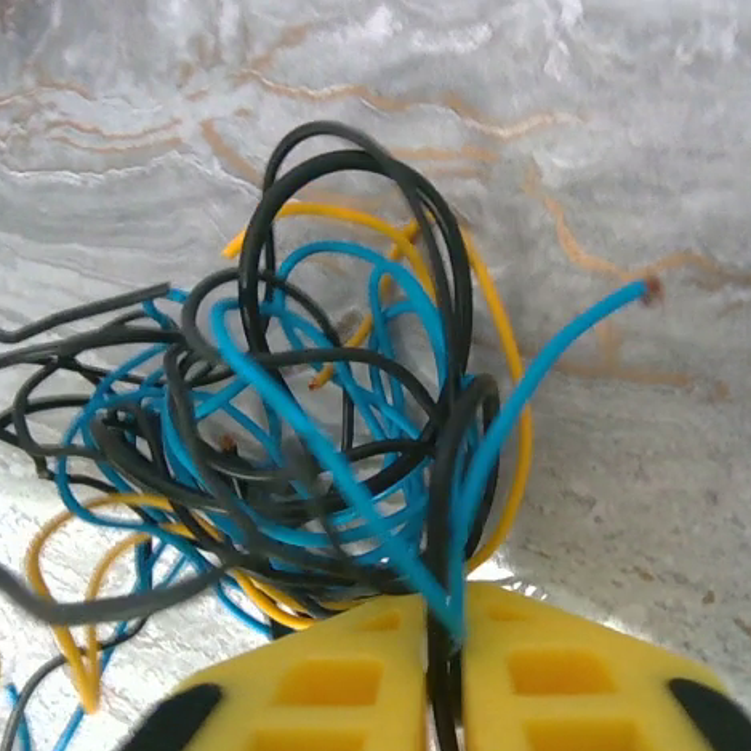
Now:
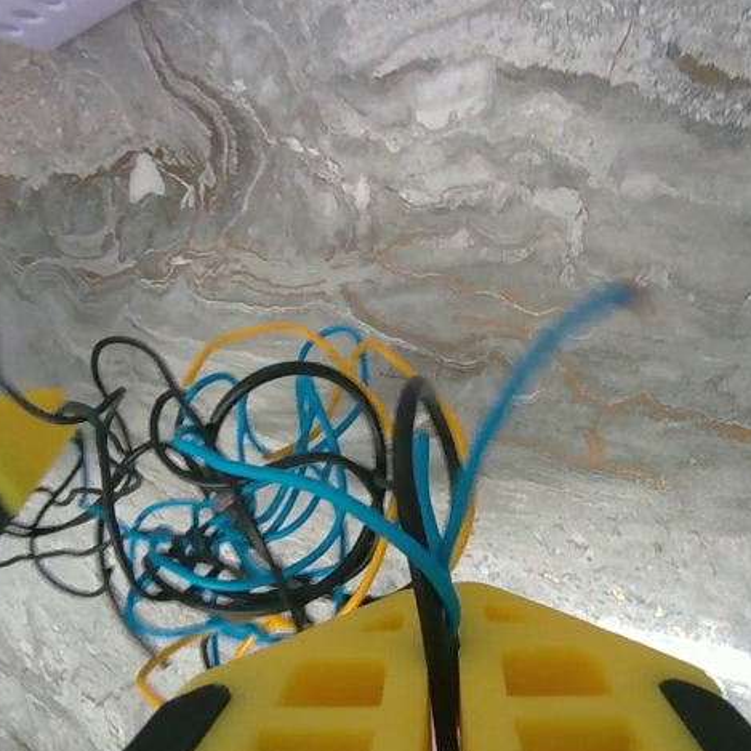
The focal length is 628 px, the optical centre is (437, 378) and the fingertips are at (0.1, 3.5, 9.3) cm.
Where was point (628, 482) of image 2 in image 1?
[662, 396]
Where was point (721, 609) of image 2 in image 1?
out of view
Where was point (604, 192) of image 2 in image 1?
out of view
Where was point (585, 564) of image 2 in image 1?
[591, 528]
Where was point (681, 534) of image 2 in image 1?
[750, 473]
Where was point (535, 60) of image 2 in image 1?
out of view
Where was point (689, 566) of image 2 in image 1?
out of view
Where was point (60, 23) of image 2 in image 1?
out of view
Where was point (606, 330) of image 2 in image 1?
[622, 147]
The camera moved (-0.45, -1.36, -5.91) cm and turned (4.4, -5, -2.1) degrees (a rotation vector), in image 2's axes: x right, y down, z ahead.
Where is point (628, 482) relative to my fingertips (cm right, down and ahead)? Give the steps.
Same point in image 1: (662, 396)
Lens distortion: small
With the camera's turn undone = (662, 396) rotated by (-4.4, 5, 2.1) degrees = (726, 456)
Parallax in x = 726 - 628 = 98 px
Pixels from centre = 726 - 437 = 289 px
Depth = (focal length × move right - pixels from centre × move ahead) / parallax = (628 × (-0.45) - 289 × (-5.91)) / 98 = (-282.6 - (-1707.99)) / 98 = 1425.39 / 98 = 14.5 cm
Right of the camera = (x - centre x) × depth / focal length = (628 - 437) × 14.5 / 628 = 4.4 cm
Down from the camera = (y - centre y) × depth / focal length = (482 - 378) × 14.5 / 628 = 2.4 cm
From the fingertips = (right, down, depth) - fingertips = (4.4, 2.4, 14.5) - (0.1, 3.5, 9.3) = (4.3, -1.1, 5.2) cm
Between the fingers? no
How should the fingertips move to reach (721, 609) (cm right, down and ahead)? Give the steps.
Same point in image 1: out of view, so can't triangulate
Depth ≈ 13.7 cm
Right of the camera = (x - centre x) × depth / focal length = (721 - 437) × 13.7 / 628 = 6.2 cm
Down from the camera = (y - centre y) × depth / focal length = (609 - 378) × 13.7 / 628 = 5.0 cm
From the fingertips = (right, down, depth) - fingertips = (6.2, 5.0, 13.7) - (0.1, 3.5, 9.3) = (6.1, 1.5, 4.4) cm
Between the fingers? no
